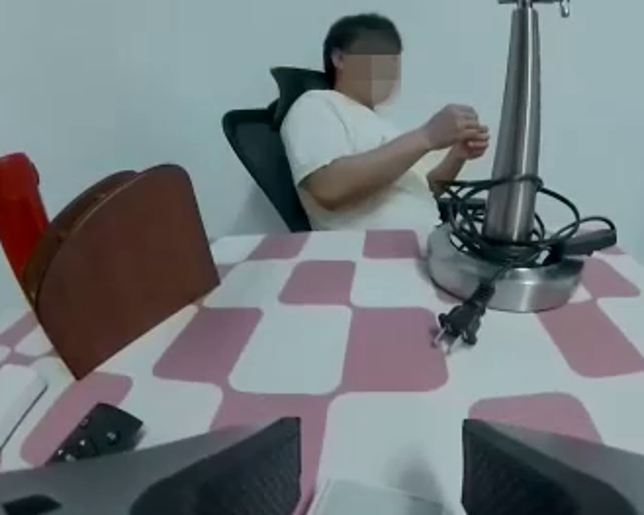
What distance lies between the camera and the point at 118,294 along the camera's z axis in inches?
8.59

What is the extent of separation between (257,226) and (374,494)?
48.56 inches

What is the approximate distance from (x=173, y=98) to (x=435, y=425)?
4.355ft

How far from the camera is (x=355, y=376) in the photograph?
17.0 cm

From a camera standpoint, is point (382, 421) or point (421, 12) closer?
point (382, 421)

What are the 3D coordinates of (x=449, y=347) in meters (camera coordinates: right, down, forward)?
(0.082, 0.059, 0.176)

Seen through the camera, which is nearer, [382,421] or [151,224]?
[382,421]

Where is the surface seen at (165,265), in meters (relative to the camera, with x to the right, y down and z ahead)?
(-0.137, 0.006, 0.251)

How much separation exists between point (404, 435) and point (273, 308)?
6.10 inches

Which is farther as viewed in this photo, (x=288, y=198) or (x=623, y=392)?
(x=288, y=198)

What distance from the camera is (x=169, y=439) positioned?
143 mm

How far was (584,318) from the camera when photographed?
0.571 ft

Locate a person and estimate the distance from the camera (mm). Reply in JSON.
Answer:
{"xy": [363, 141], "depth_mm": 705}

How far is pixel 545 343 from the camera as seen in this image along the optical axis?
0.162 meters

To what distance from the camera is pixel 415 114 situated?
100.6 cm

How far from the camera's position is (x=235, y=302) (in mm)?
270

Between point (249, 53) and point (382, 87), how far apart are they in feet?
1.865

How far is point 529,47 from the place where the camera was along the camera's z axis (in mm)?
166
